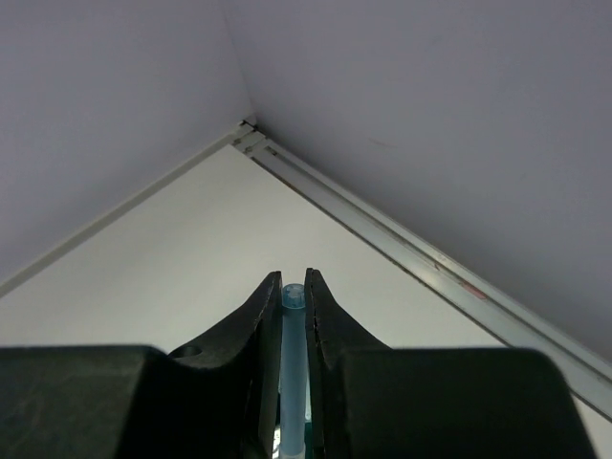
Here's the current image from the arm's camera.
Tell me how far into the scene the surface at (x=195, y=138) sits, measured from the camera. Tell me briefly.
Roughly 0.551 m.
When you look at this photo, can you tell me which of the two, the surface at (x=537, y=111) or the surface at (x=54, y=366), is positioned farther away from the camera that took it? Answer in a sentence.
The surface at (x=537, y=111) is the more distant one.
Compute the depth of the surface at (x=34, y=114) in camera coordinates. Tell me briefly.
Close to 0.397 m.
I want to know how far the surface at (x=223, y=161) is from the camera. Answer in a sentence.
Its depth is about 0.533 m.
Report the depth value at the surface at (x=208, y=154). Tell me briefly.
Approximately 0.553 m.
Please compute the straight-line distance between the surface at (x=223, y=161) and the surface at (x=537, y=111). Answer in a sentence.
It's about 0.393 m.
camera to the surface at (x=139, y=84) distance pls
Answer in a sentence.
It's roughly 0.454 m from the lens.
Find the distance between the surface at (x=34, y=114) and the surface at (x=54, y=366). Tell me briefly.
0.472 m
